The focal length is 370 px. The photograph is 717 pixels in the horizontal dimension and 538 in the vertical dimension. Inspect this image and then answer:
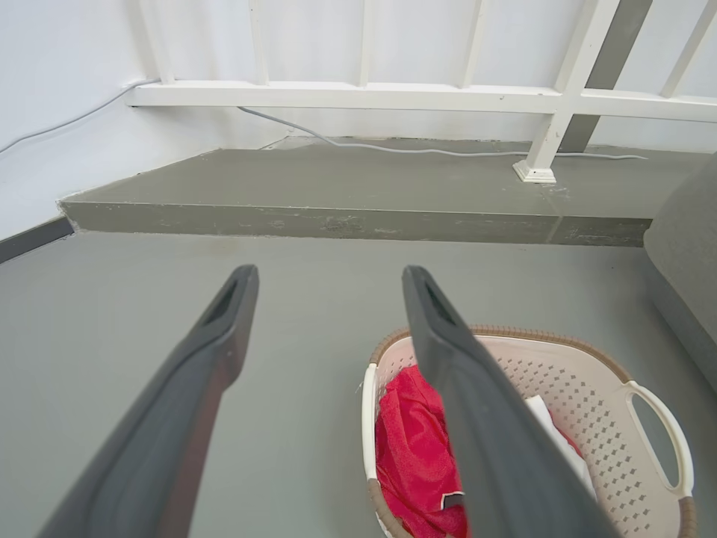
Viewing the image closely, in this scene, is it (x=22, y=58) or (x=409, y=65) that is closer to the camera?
(x=22, y=58)

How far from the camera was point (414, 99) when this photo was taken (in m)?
0.700

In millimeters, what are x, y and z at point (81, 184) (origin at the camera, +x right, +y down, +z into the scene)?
(-578, -177, 690)

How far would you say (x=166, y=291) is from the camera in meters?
0.633

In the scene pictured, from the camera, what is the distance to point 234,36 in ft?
2.431

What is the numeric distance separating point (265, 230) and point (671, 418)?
654 millimetres

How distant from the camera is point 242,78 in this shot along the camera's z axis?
0.807m

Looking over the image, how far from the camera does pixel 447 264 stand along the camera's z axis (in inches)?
28.81

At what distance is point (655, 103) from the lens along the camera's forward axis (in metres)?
0.731

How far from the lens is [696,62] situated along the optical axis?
2.280 ft

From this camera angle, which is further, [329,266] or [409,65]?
[409,65]

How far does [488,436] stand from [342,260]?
658 mm

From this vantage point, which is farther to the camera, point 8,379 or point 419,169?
point 419,169

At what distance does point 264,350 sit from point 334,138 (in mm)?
633

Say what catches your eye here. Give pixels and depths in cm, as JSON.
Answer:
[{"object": "white railing", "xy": [362, 93], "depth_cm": 68.7}]

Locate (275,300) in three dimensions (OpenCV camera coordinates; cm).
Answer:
(-14.6, 5.6, 63.9)

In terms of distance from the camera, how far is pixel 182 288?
2.110 feet

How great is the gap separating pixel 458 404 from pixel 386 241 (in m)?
0.698
